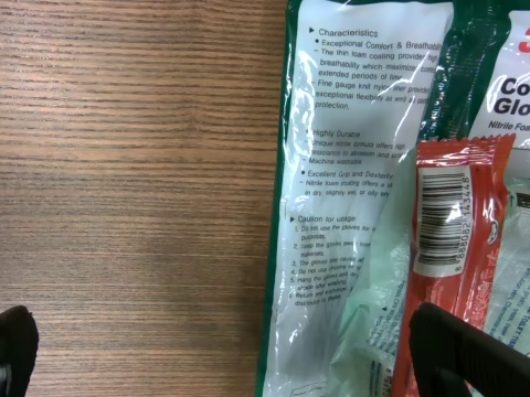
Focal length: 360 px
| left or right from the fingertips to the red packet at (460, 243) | right |
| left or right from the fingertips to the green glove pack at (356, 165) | right |
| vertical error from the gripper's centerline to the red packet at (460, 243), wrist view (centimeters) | 1.6 up |
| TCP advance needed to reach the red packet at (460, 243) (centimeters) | 1.6 |
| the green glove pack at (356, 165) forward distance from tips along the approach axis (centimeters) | 5.6 |
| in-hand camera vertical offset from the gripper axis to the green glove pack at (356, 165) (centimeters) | 2.4 up |
